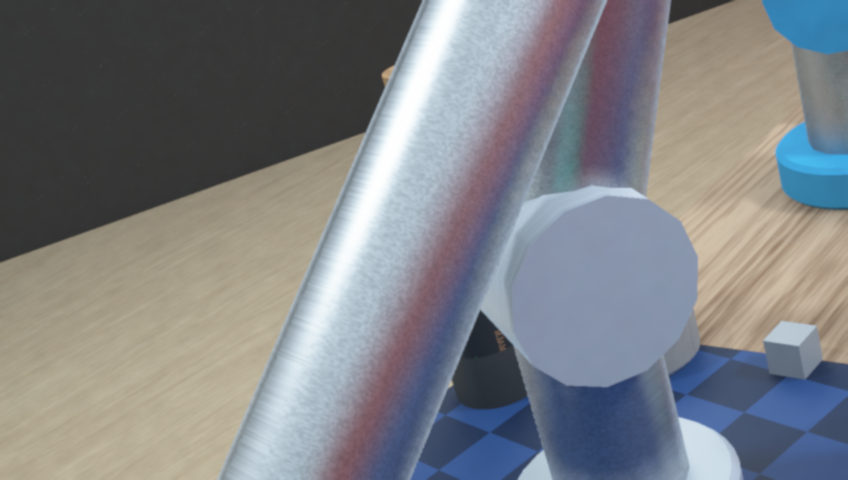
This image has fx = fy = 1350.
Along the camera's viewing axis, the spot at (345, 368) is 21 inches out.
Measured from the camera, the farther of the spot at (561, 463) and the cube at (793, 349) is the cube at (793, 349).
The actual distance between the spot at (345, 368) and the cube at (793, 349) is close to 15 inches.
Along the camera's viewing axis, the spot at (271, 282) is 142 inches out.
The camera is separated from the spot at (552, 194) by 25 inches.
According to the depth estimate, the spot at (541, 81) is 22 inches from the camera.
